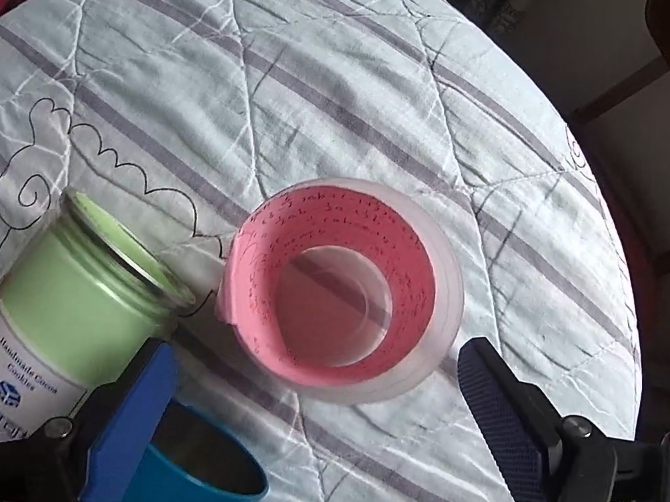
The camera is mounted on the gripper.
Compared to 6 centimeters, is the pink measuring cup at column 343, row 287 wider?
Yes.

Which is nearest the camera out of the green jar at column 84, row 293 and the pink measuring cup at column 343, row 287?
green jar

